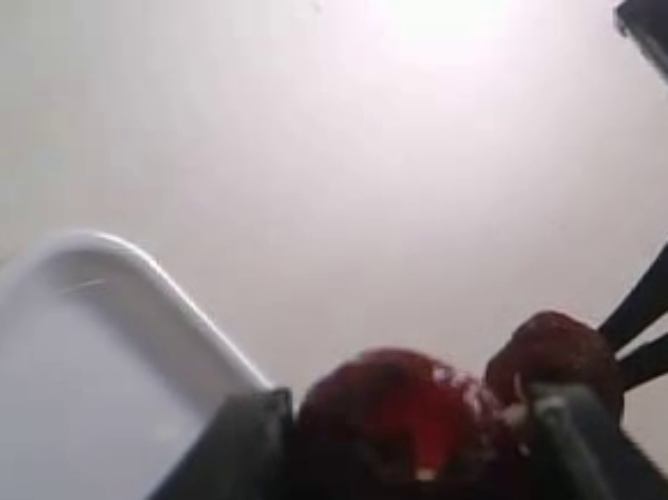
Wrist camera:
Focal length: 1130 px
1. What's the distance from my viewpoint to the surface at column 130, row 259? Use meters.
0.339
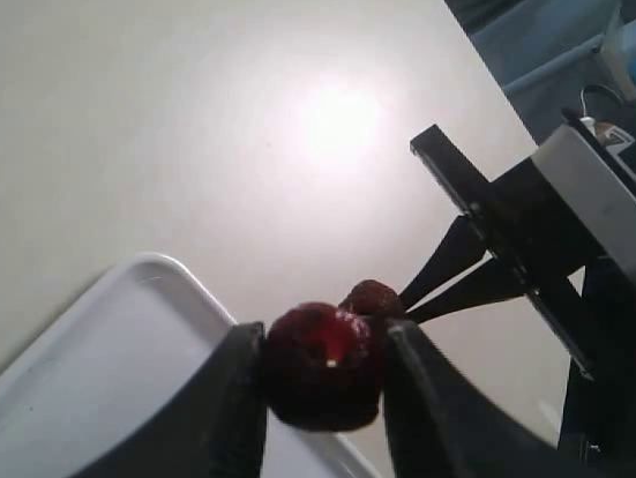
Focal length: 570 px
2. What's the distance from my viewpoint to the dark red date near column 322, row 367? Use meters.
0.106
